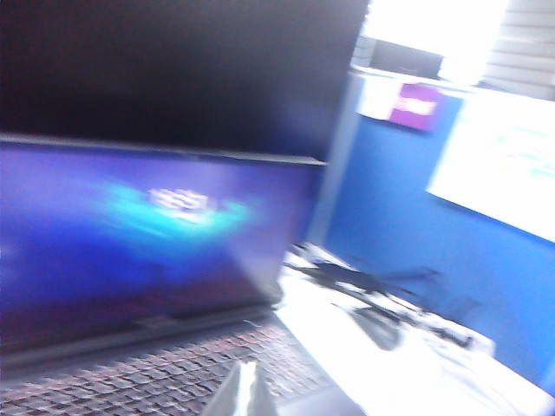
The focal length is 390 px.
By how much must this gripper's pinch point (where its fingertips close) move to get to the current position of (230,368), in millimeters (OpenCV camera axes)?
(-54, 147, 361)

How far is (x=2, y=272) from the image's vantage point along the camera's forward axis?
0.349 metres

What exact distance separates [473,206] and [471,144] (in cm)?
11.9

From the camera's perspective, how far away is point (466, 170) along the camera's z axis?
76.1 centimetres

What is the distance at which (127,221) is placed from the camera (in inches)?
15.52

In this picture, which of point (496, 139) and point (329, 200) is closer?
point (496, 139)

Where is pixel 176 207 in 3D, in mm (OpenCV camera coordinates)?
(-115, -2, 417)

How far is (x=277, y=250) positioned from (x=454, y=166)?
1.459ft

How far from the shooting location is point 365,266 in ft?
3.147

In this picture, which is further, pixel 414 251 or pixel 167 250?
pixel 414 251

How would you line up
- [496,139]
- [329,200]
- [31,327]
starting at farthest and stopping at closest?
[329,200]
[496,139]
[31,327]

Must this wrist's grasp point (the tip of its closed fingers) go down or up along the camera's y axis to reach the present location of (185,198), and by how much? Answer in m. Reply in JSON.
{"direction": "up", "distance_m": 0.050}

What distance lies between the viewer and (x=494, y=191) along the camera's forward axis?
0.727 m

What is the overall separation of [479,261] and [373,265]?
247mm

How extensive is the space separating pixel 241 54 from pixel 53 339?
0.404 m

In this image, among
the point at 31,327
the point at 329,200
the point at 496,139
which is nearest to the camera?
the point at 31,327

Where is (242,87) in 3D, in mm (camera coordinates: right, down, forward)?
(-59, -170, 550)

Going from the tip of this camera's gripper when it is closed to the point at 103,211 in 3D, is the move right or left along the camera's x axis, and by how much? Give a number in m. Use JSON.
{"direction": "left", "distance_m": 0.163}

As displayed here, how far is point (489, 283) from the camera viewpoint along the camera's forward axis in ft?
2.443

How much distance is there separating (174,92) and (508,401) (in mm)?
632

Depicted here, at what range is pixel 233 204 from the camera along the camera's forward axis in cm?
45.7

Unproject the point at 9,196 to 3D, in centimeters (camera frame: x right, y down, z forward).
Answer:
(-22.7, -1.1, 32.6)

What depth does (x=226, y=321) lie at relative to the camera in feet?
1.746

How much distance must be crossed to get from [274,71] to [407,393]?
47.4 centimetres

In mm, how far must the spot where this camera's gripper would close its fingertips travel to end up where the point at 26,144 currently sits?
310

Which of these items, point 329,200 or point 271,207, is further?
point 329,200

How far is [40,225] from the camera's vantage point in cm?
34.9
